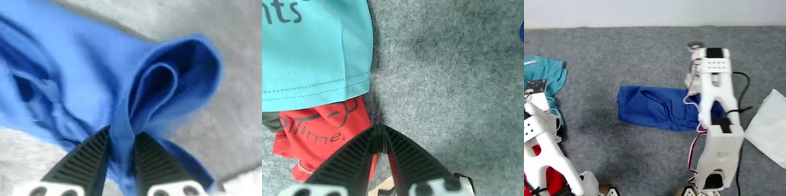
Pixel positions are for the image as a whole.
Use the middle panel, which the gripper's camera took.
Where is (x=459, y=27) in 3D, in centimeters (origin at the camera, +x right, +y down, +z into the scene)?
(6.7, -7.0, 18.4)

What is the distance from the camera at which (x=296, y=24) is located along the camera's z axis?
0.402 ft

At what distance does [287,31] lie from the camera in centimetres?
12.0

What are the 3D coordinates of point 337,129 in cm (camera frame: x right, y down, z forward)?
(-5.2, 3.0, 17.5)

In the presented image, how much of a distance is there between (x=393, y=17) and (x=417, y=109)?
0.102 m

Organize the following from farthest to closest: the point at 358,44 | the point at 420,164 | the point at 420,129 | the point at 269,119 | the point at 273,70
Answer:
the point at 420,129
the point at 269,119
the point at 358,44
the point at 273,70
the point at 420,164

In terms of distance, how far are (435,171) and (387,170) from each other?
0.169 meters

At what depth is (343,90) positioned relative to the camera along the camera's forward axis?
0.140 m

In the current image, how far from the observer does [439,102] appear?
0.689ft

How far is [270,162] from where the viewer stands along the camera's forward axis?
0.791ft

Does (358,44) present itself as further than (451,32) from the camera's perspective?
No

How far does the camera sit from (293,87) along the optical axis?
12.5 centimetres

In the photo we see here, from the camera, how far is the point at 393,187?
25.1 cm

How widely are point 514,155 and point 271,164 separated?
312 mm

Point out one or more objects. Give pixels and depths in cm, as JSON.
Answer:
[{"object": "teal shirt", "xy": [315, 53], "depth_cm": 12.9}, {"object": "red shirt", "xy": [323, 130], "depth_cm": 16.7}]

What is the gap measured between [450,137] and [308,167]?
0.169 metres

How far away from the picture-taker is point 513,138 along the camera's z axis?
22.5 centimetres

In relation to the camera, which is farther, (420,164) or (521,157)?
(521,157)
